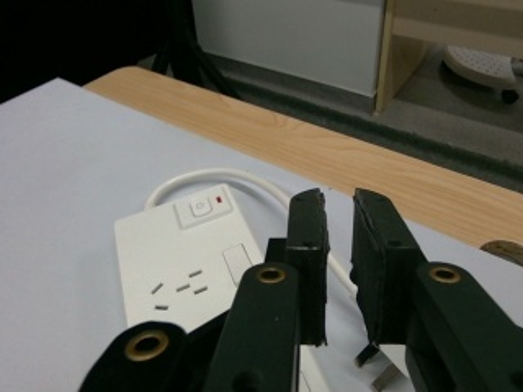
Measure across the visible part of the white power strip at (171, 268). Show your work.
True size ≈ 8.3 cm
Edges: (123, 287), (253, 238)
Size in the image = √((253 − 123)² + (287 − 238)²) = 139 px
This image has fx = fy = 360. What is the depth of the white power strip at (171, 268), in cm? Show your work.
Depth = focal length × true size ÷ size in the image = 360 × 8.3 ÷ 139 = 21.5 cm
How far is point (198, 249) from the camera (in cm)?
22.8
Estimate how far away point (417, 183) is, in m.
0.33
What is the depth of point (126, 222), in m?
0.25
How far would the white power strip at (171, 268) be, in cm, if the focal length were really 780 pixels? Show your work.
Depth = focal length × true size ÷ size in the image = 780 × 8.3 ÷ 139 = 46.6 cm
